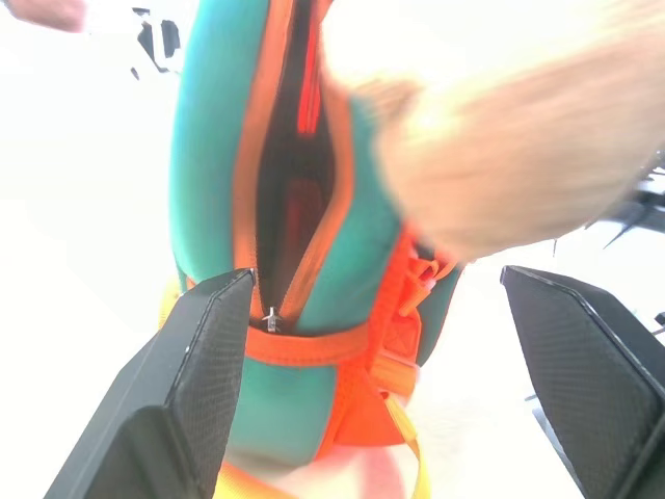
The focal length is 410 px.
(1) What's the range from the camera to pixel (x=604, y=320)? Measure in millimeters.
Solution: 70 mm.
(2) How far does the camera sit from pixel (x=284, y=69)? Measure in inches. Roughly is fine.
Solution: 4 in.
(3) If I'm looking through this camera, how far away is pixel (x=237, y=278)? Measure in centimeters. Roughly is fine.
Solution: 10 cm.
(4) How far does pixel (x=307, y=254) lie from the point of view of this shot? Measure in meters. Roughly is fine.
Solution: 0.13 m.
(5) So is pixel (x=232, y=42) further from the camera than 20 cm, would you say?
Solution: No.
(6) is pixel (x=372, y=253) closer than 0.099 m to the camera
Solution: No.
